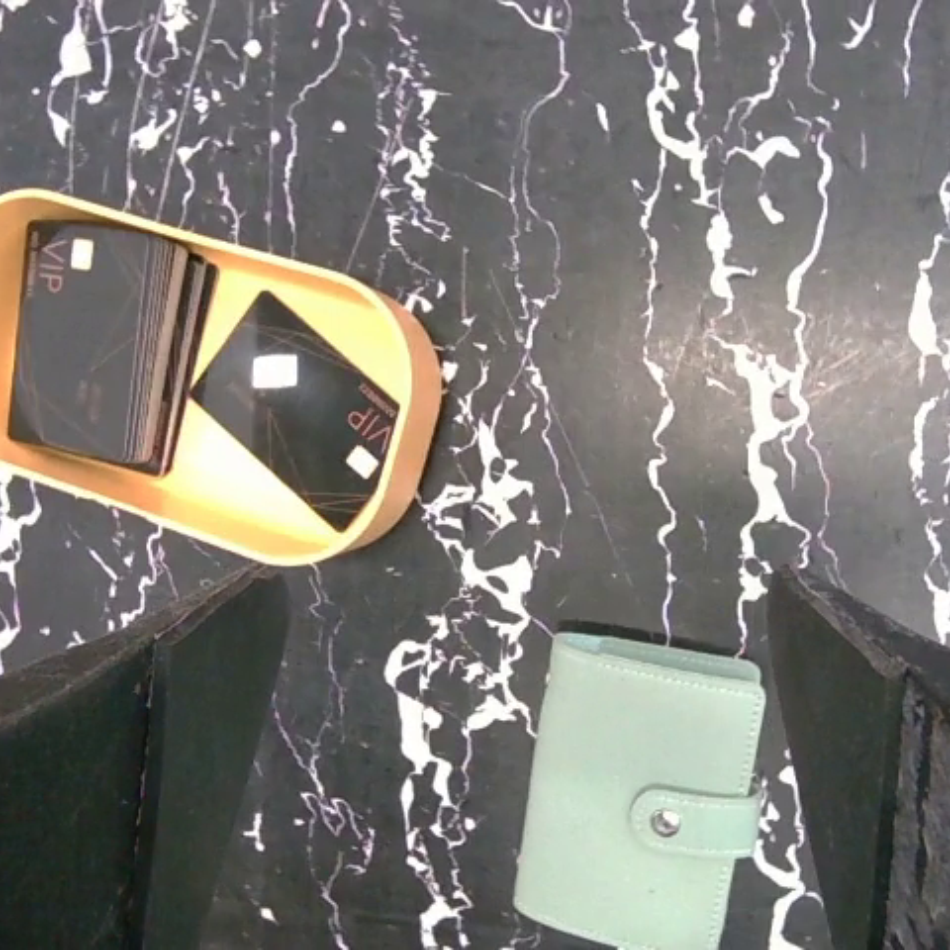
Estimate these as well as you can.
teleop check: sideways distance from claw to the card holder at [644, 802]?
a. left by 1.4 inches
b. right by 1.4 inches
b
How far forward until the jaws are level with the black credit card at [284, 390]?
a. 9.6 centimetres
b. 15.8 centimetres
b
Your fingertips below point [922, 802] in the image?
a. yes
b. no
b
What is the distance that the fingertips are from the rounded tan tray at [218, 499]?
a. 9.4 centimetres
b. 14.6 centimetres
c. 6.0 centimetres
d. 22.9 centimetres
d
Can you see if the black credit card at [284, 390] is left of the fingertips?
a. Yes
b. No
a
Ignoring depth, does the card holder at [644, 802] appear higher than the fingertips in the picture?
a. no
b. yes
a
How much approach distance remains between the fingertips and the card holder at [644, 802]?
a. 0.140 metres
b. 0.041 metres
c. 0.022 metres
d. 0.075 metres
c
